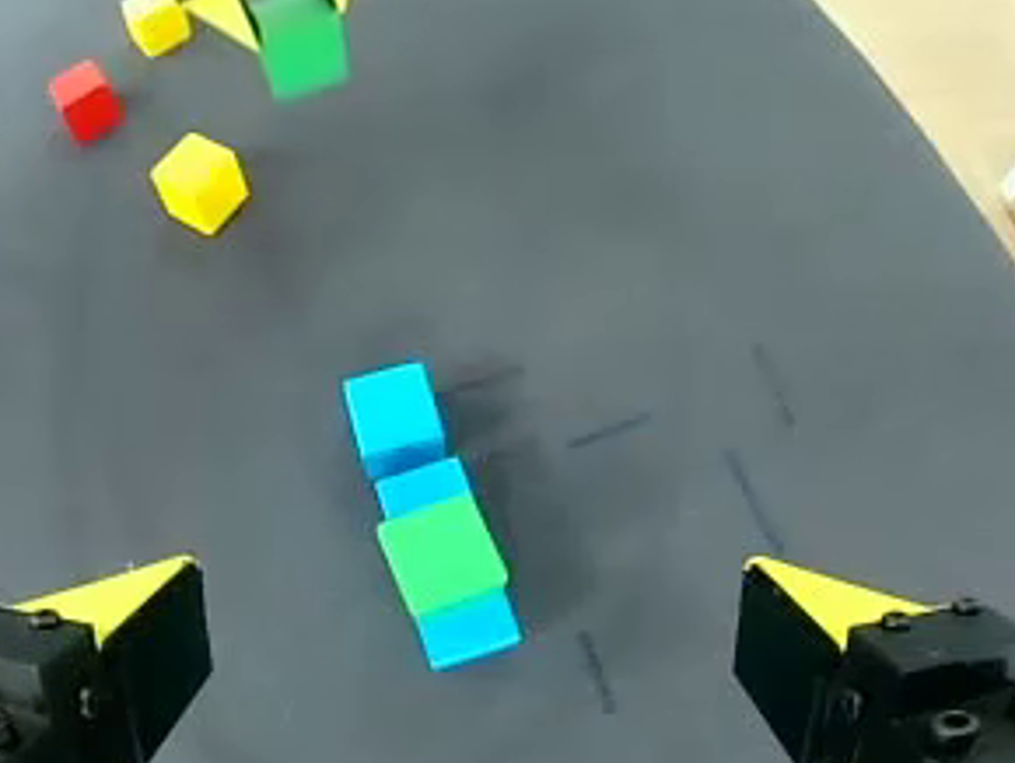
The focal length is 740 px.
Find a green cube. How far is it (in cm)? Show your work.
Location: (442, 554)
Endpoints: (393, 572), (489, 538)
Apparent size = √((489 − 393)² + (572 − 538)²) = 102 px
Actual size ≈ 2.9 cm
Distance from the camera = focal length × actual size / apparent size = 740 × 2.9 / 102 = 21.0 cm
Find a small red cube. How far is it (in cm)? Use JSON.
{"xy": [82, 92], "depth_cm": 33.8}
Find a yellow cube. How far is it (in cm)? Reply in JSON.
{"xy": [201, 176], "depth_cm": 30.9}
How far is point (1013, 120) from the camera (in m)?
1.51
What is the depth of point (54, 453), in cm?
27.2
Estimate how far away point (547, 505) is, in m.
0.27
